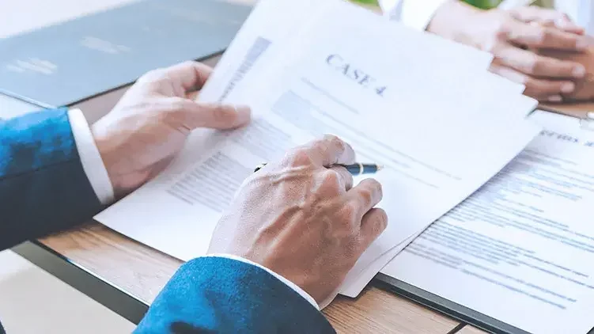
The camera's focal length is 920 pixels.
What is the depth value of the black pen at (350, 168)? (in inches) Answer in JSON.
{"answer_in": 26.9}
